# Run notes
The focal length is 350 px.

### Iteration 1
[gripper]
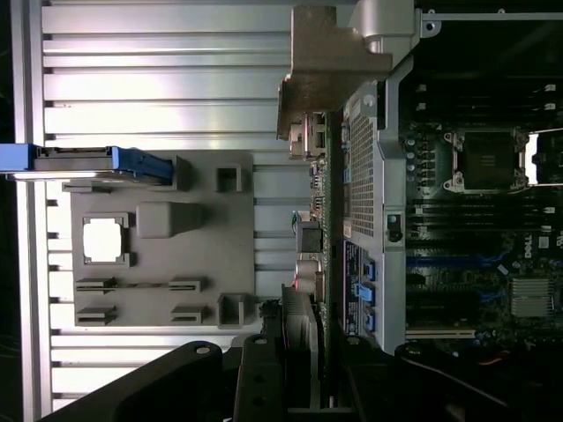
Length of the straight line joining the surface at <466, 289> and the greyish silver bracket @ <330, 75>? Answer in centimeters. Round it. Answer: The distance of the surface at <466, 289> from the greyish silver bracket @ <330, 75> is about 39 cm.
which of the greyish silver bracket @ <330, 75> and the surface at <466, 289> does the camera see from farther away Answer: Depth comparison of the greyish silver bracket @ <330, 75> and the surface at <466, 289>: the farther is the surface at <466, 289>.
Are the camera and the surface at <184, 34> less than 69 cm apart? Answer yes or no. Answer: Yes.
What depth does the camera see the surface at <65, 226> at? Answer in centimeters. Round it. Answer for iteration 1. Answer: The camera is separated from the surface at <65, 226> by 42 cm.
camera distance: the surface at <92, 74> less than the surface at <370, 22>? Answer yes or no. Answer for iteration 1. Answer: No.

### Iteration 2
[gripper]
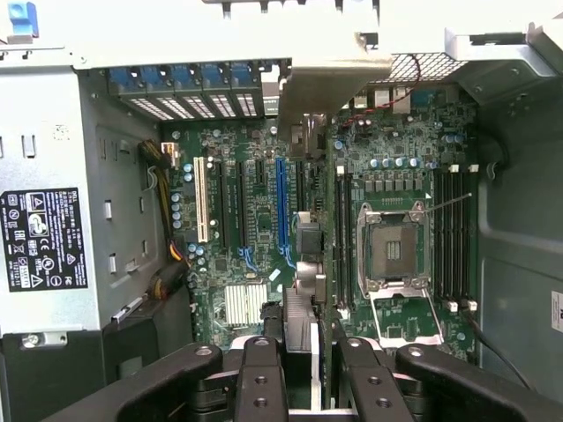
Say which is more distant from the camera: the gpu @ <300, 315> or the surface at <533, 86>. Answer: Checking the gpu @ <300, 315> against the surface at <533, 86>, the farther from the camera turns out to be the surface at <533, 86>.
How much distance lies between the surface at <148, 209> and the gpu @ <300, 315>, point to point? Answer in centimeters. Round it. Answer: The distance from the surface at <148, 209> to the gpu @ <300, 315> is 24 cm.
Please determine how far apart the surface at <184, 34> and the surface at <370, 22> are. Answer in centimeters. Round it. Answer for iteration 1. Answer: The distance from the surface at <184, 34> to the surface at <370, 22> is 25 cm.
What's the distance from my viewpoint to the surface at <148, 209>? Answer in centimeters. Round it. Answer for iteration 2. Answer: In camera coordinates, the surface at <148, 209> has a depth of 32 cm.
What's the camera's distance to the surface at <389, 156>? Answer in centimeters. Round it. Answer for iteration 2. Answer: The camera is separated from the surface at <389, 156> by 36 cm.
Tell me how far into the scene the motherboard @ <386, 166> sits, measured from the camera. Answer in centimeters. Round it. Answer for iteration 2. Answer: The estimated depth of the motherboard @ <386, 166> from the camera is 36 cm.
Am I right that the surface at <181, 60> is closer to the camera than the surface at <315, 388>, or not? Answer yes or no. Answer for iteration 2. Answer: No.
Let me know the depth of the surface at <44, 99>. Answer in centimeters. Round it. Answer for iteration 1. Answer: The range from the camera to the surface at <44, 99> is 42 cm.
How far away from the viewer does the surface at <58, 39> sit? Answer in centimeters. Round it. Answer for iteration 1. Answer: The scene depth at the surface at <58, 39> is 42 cm.
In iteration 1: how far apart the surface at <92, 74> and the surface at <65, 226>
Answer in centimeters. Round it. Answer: A string stretched from the surface at <92, 74> to the surface at <65, 226> would measure 19 cm.
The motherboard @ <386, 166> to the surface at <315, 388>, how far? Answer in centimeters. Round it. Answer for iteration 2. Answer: The surface at <315, 388> lies at a distance from the motherboard @ <386, 166> of about 29 cm.
